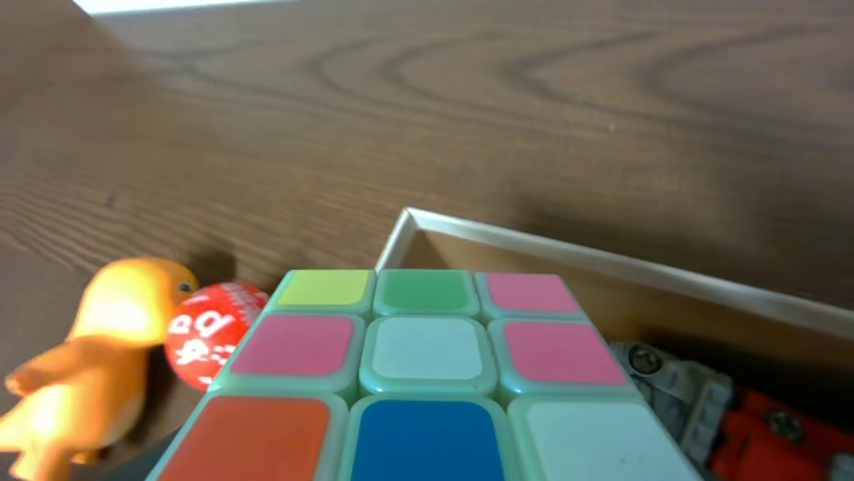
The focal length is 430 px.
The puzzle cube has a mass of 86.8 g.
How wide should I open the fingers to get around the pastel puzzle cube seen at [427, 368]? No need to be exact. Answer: 2cm
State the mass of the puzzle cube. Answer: 86.8 g
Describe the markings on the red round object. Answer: It has white lettering and small white marks on its red surface.
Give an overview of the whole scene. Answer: A puzzle cube with colored tiles and pale mint edges fills the lower middle of the view, close to the camera. Behind it is a brown wood-grain surface with a yellow-orange toy and a red ball with white markings on the left. On the right is a light-rimmed open container with gray and red parts inside.
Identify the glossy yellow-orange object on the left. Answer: It looks like a small toy figure with a rounded head and body, possibly an animal.
